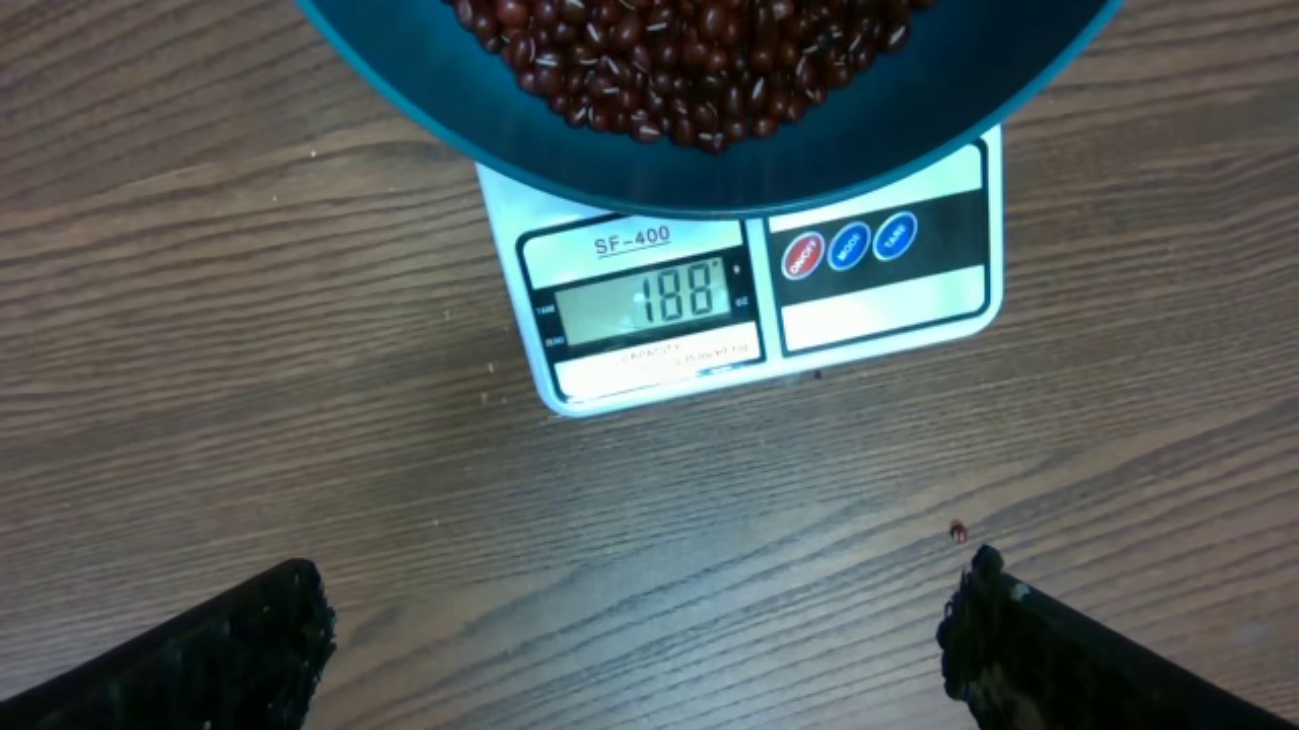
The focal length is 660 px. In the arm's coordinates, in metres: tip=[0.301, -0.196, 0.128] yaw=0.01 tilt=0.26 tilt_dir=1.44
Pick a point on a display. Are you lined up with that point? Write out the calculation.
Display: pixel (674, 295)
Where the gripper would land: (635, 395)
Offset right in the picture ≈ 0.011 m
Offset up in the picture ≈ 0.033 m
Picture right, in the arm's axes = (cos(yaw), sin(yaw)) = (cos(0.01), sin(0.01)) = (1.000, 0.010)
Picture up, in the arm's axes = (-sin(yaw), cos(yaw)) = (-0.010, 1.000)
Move = offset right * picture right + offset up * picture up = 0.011 * (1.000, 0.010) + 0.033 * (-0.010, 1.000) = (0.011, 0.033) m
New position = tip + move = (0.301, -0.196) + (0.011, 0.033) = (0.312, -0.163) m
Length of the move = sqrt(0.011^2 + 0.033^2) = 0.035 m
Lined up (within 0.02 m)? 0.035 >= 0.02, so no
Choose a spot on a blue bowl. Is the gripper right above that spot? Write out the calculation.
Blue bowl: pixel (985, 51)
Where the gripper would land: (635, 395)
Offset right in the picture ≈ 0.071 m
Offset up in the picture ≈ 0.089 m
Picture right, in the arm's axes = (cos(yaw), sin(yaw)) = (cos(0.01), sin(0.01)) = (1.000, 0.010)
Picture up, in the arm's axes = (-sin(yaw), cos(yaw)) = (-0.010, 1.000)
Move = offset right * picture right + offset up * picture up = 0.071 * (1.000, 0.010) + 0.089 * (-0.010, 1.000) = (0.070, 0.090) m
New position = tip + move = (0.301, -0.196) + (0.070, 0.090) = (0.371, -0.106) m
Length of the move = sqrt(0.070^2 + 0.090^2) = 0.114 m
Lined up (within 0.02 m)? 0.114 >= 0.02, so no
